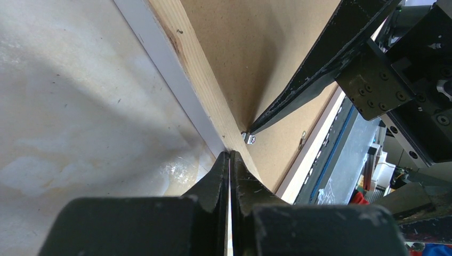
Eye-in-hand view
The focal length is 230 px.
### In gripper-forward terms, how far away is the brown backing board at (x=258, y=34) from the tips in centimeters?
7.0 centimeters.

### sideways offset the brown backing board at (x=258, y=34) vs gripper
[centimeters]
1.9 centimeters to the right.

